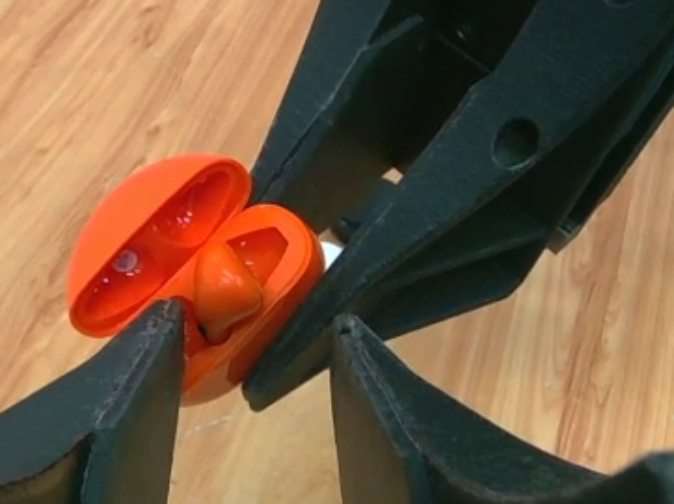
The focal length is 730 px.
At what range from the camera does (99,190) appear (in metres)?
0.480

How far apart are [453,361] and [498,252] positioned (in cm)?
22.6

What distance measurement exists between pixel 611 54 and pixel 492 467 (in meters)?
0.084

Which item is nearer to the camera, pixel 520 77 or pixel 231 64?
pixel 520 77

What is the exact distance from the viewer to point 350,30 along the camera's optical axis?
15.6 cm

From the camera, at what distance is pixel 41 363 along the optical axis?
16.10 inches

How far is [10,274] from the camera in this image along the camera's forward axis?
446 mm

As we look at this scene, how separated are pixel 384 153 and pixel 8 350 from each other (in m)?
0.312

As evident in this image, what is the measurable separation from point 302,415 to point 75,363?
137 millimetres

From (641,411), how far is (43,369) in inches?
12.56

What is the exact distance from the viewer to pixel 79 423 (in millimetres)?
83

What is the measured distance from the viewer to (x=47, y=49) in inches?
22.48

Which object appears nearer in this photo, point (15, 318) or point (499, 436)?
point (499, 436)

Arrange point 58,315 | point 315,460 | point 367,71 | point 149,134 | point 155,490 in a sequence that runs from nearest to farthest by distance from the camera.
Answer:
point 155,490 < point 367,71 < point 315,460 < point 58,315 < point 149,134

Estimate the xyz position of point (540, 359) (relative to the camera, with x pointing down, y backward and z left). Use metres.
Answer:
(0.056, -0.392, -0.104)

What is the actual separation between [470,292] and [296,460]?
210 mm

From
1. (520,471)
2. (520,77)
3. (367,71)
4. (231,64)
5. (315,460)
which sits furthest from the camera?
(231,64)

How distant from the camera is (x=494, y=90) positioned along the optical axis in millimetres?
141

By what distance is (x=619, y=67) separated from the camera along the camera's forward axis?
0.422 ft

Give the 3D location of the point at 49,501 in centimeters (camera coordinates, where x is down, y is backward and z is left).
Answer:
(2.1, -5.8, 2.4)

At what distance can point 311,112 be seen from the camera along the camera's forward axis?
16.1 centimetres

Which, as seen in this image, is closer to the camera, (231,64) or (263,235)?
(263,235)

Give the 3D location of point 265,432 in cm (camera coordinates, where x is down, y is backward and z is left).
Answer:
(9.4, -37.8, 3.8)
